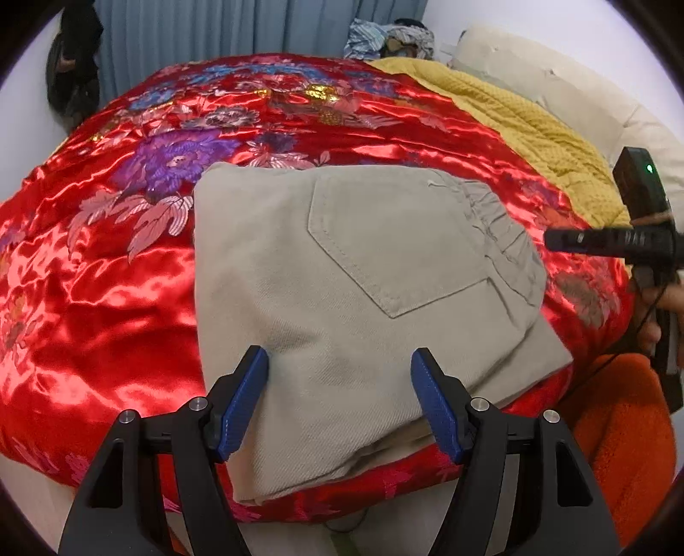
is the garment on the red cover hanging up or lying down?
lying down, folded over
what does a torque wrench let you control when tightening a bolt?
how much torque is applied
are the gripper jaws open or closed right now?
The gripper is open, with a wide gap between its two fingers.
The yellow knit blanket at (534, 128): how much farther than the point at (297, 220)? Give it in millimeters. A rough figure will do. Digits only.
442
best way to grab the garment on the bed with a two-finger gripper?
pinch a fabric edge or fold
